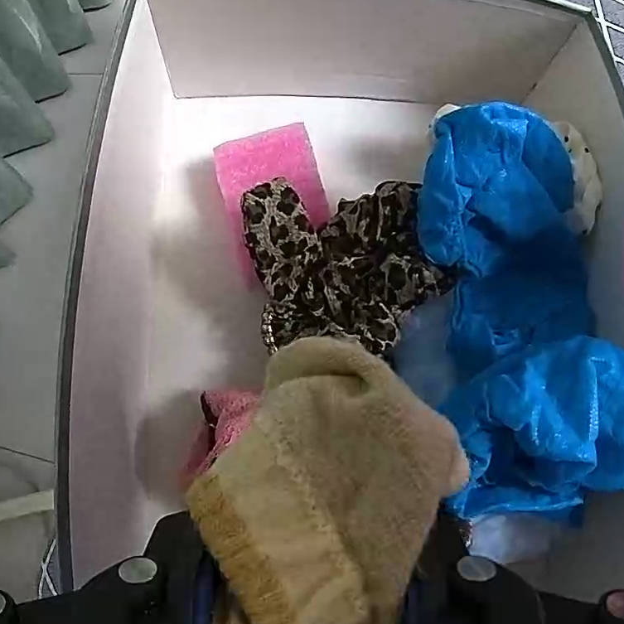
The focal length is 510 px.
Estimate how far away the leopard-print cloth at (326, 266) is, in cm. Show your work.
True span ≈ 7.2 cm
Endpoints: (253, 265), (442, 269)
Span in pixels = √((442 − 253)² + (269 − 265)²) = 189 px
Distance = focal length × true span / span in pixels = 510 × 7.2 / 189 = 19.4 cm
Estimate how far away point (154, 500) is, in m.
0.219
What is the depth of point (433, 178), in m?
0.168
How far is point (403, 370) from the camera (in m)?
0.204
